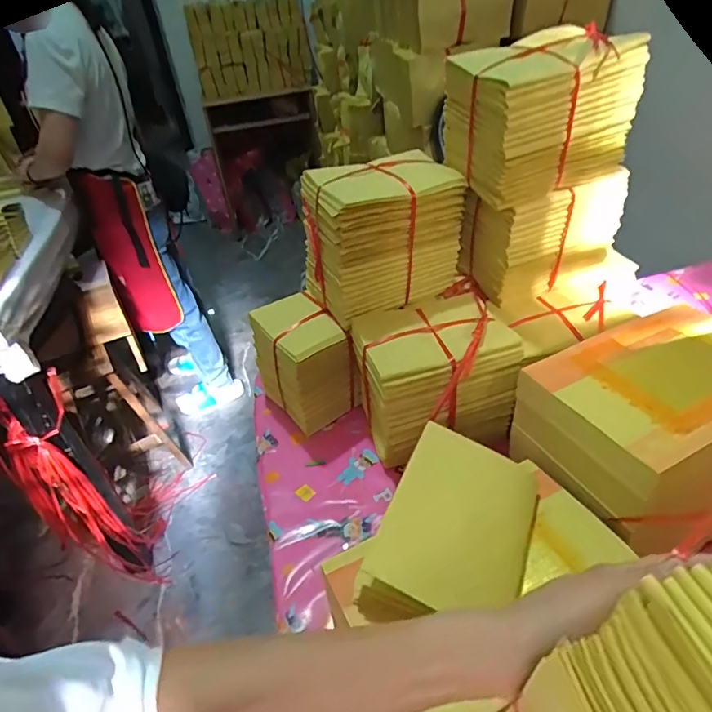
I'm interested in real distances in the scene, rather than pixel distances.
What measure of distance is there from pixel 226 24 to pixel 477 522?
2334 millimetres

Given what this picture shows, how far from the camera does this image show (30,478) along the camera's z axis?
3.831 ft

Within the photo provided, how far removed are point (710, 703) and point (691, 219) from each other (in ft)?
3.589

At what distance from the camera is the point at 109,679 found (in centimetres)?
27.6

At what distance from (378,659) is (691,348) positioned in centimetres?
43.4

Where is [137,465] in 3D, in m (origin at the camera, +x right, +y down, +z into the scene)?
(-0.710, 0.357, 1.609)

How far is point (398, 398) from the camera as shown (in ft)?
1.741

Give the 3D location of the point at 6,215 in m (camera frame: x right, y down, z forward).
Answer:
(-0.723, -0.289, 1.023)

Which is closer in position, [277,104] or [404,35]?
[404,35]

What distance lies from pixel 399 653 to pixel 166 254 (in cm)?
151.5

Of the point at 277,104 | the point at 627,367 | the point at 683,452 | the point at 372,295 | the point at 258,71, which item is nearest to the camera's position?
the point at 683,452

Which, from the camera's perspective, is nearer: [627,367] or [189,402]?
[627,367]

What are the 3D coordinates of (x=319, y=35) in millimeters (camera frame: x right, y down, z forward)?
(-141, -1246, 1925)

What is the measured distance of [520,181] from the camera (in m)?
0.516

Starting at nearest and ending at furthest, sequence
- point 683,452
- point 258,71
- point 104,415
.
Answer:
point 683,452
point 104,415
point 258,71

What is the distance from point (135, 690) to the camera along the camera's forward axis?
0.284m

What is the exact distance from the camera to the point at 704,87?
0.958 m

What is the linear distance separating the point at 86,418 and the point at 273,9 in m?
1.909

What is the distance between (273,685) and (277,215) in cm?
275.6

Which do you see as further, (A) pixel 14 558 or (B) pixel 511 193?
(A) pixel 14 558

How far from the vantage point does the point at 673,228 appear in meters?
1.058

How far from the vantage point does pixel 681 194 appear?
3.395 feet

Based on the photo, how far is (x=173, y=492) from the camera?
1556 millimetres
